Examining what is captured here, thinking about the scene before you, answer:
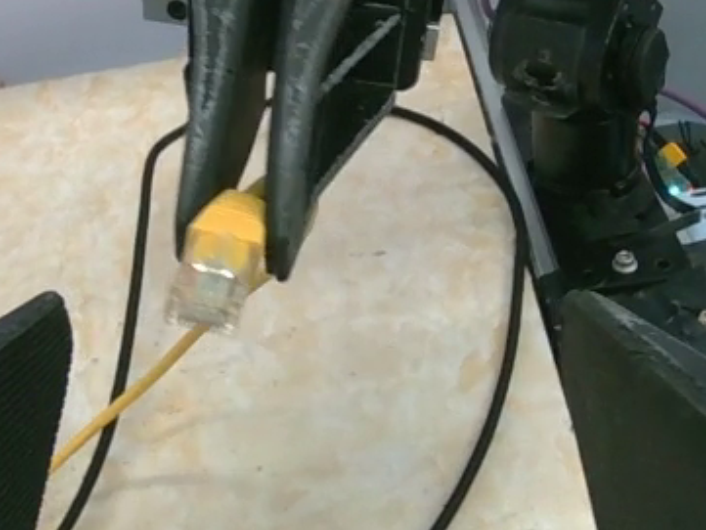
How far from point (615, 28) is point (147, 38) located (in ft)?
1.68

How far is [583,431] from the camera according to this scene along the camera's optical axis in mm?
141

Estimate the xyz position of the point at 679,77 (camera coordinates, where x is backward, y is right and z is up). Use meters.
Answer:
(-0.607, 0.234, 0.135)

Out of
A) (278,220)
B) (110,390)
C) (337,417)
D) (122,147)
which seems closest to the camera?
(278,220)

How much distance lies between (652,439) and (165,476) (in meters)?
0.36

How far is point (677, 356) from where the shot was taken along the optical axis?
0.11 metres

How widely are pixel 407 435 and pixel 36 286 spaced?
0.899 ft

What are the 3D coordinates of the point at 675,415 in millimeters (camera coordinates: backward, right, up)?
(-104, 39, -18)

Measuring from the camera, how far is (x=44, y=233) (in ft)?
1.93

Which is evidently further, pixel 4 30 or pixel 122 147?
pixel 4 30

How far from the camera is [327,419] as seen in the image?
446 mm

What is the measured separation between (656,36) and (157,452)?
0.34m

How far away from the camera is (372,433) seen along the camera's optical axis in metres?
0.44

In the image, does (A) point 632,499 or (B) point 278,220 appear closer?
(A) point 632,499

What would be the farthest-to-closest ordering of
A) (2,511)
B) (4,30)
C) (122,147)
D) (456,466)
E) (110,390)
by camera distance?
1. (4,30)
2. (122,147)
3. (110,390)
4. (456,466)
5. (2,511)

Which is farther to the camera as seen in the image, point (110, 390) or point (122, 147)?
point (122, 147)

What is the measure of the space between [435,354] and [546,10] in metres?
0.19

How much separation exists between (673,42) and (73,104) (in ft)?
1.61

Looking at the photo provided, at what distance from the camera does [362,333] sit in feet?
1.58

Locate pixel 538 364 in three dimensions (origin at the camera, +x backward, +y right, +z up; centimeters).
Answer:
(-45.1, 9.6, -5.2)

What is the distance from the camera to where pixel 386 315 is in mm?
490

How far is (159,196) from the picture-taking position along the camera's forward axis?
59.9cm

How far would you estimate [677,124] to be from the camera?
56.8 cm
